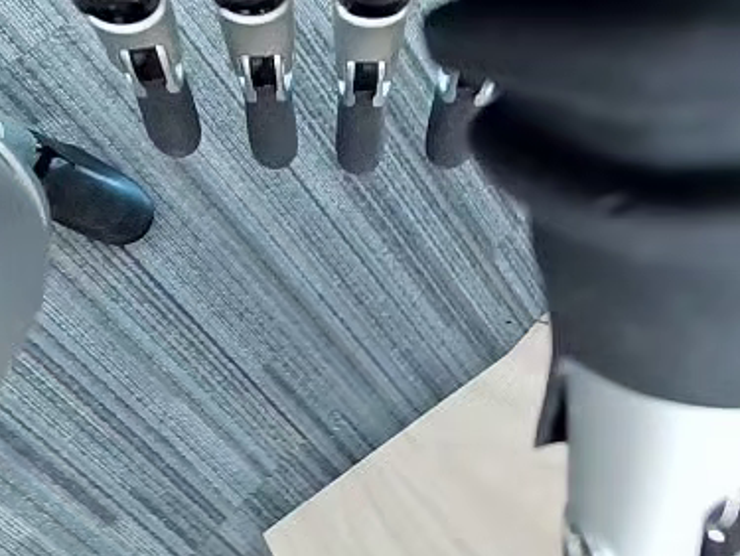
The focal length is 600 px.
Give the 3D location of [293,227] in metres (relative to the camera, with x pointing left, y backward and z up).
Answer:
(0.080, -0.627, 0.053)

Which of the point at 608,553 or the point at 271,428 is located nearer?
the point at 608,553

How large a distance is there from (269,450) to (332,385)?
0.097 meters

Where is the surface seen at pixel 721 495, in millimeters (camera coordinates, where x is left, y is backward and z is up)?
(-38, -68, -24)

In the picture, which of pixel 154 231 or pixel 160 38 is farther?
pixel 154 231

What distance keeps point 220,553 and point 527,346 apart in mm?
425

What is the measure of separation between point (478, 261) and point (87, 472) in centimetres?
48.0

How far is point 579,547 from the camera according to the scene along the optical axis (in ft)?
0.267

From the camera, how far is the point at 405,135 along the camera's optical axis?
0.666m

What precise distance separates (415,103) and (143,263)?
0.339m

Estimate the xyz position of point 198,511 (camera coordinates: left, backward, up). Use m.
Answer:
(0.179, -0.625, -0.244)

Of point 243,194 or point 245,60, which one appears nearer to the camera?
point 245,60

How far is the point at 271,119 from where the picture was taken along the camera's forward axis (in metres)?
0.164

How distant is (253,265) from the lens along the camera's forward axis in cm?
61.4

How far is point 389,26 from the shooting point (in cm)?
13.8

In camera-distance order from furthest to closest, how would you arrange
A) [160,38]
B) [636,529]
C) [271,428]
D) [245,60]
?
1. [271,428]
2. [245,60]
3. [160,38]
4. [636,529]

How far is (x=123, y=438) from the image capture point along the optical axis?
1.911 ft

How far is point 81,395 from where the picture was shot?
0.562 meters

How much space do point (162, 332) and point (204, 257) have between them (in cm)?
8.4

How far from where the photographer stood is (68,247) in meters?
0.540

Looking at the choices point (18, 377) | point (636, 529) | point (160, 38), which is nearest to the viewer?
point (636, 529)

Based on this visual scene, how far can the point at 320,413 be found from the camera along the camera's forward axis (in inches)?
26.33

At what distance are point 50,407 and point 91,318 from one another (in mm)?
90
